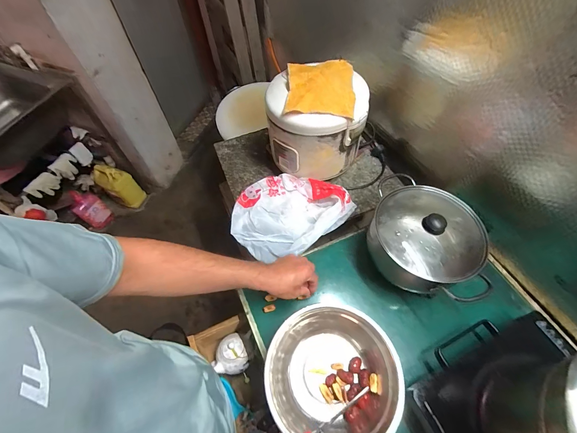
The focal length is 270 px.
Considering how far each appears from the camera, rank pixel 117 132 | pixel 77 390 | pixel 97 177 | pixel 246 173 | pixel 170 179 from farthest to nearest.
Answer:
pixel 170 179 → pixel 97 177 → pixel 117 132 → pixel 246 173 → pixel 77 390

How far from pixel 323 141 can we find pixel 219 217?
52.10 inches

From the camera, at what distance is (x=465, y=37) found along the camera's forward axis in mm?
551

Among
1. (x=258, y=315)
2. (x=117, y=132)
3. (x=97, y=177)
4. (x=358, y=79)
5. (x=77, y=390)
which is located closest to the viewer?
(x=77, y=390)

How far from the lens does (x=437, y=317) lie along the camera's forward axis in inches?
24.20

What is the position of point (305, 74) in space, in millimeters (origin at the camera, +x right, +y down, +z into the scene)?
(42, -340, 650)

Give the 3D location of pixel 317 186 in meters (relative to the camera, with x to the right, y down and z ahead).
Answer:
(0.079, -0.083, 0.743)

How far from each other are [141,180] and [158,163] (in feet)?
0.553

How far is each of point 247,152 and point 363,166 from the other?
379 millimetres

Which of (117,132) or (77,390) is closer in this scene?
(77,390)

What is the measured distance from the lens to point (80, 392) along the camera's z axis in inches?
7.93

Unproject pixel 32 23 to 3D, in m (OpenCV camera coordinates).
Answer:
(-0.971, -0.731, 1.028)

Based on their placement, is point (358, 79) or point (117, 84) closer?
point (358, 79)

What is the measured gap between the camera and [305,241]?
66.0 cm

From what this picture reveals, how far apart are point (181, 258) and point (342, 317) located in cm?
31.7

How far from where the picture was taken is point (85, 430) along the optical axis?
0.641 feet

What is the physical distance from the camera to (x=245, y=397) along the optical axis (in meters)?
0.641

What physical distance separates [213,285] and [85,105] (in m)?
1.375

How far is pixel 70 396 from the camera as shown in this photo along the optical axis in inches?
7.68

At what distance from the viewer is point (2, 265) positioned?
8.75 inches

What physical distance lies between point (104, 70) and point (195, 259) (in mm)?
1275

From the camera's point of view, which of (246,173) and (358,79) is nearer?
(358,79)

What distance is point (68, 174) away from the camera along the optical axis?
1463 millimetres
